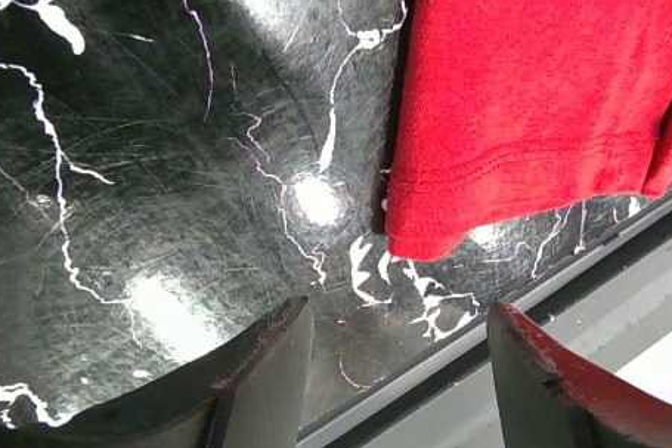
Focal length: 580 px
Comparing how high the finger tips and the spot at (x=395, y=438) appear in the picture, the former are higher.
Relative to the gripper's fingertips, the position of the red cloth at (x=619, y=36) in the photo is higher.
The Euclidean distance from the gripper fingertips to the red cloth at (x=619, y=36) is 11.8cm.
